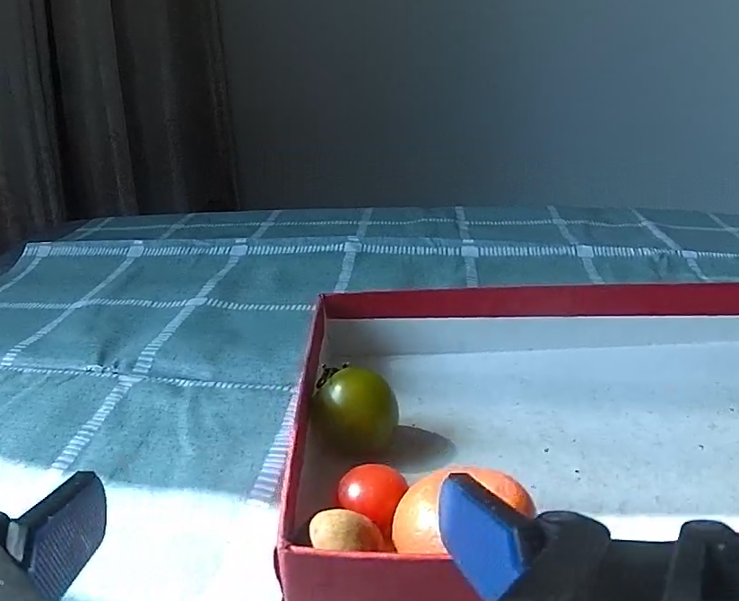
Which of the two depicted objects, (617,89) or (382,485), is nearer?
(382,485)

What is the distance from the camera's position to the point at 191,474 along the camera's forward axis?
25.3cm

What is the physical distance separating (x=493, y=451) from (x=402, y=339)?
0.095m

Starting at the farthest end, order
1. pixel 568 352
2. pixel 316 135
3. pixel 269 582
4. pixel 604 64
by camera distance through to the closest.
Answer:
pixel 316 135 → pixel 604 64 → pixel 568 352 → pixel 269 582

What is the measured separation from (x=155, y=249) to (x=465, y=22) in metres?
0.825

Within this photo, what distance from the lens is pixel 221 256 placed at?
0.512 m

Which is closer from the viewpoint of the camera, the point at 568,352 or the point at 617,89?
the point at 568,352

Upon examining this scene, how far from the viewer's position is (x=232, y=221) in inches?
24.83

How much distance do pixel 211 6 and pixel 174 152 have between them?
32.0 centimetres

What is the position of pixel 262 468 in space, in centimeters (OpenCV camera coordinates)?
(-4.2, 6.7, 25.8)

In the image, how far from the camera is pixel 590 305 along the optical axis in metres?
0.343

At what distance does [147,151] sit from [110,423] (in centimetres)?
96.5

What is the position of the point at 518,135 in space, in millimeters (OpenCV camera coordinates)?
(274, -296, 1163)

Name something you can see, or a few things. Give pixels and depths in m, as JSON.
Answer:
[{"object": "red cherry tomato", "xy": [370, 491], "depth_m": 0.209}, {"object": "orange mandarin", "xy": [420, 521], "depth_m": 0.186}, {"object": "red tray", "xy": [560, 298], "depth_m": 0.342}, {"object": "small tan fruit", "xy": [345, 529], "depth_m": 0.184}, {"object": "green tomato", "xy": [356, 408], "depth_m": 0.251}]

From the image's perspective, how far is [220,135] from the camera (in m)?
1.298

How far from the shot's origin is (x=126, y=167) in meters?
0.976

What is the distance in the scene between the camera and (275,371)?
1.102 ft

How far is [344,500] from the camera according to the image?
21.0cm
